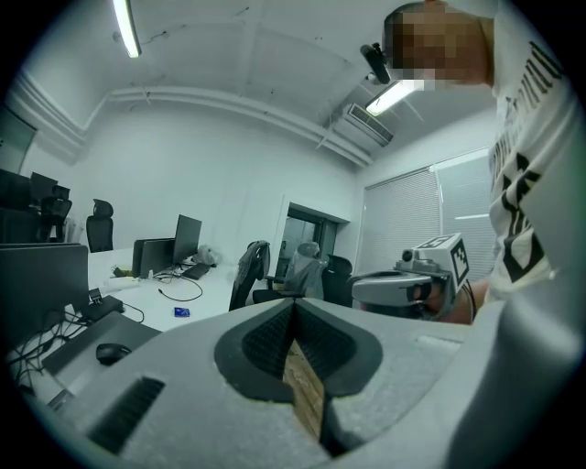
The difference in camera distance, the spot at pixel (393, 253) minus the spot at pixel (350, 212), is -857 millimetres.
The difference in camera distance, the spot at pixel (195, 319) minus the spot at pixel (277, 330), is 417 millimetres.
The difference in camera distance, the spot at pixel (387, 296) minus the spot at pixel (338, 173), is -2257 millimetres.
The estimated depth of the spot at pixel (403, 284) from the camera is 125 millimetres.
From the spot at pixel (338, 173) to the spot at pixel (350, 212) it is 759 millimetres.
